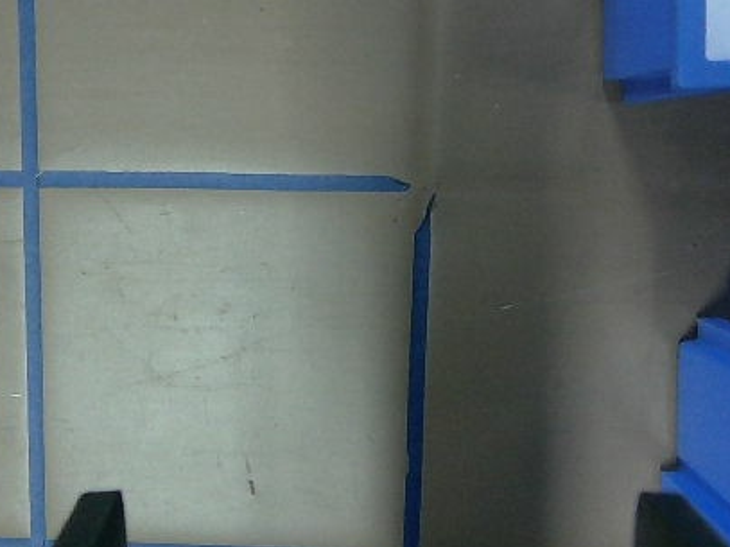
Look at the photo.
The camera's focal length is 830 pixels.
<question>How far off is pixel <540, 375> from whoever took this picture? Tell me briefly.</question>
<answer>The camera is 521 mm from pixel <540, 375>.</answer>
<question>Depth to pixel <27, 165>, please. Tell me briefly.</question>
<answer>That's 492 mm.</answer>
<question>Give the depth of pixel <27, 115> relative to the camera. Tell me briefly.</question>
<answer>Maybe 488 mm.</answer>
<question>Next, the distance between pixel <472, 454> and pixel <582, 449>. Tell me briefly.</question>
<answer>67 mm or so.</answer>
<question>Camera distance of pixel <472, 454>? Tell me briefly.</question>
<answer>The camera is 528 mm from pixel <472, 454>.</answer>
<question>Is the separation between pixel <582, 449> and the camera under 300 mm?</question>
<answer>no</answer>
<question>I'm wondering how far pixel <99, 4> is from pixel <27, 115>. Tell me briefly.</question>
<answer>~80 mm</answer>
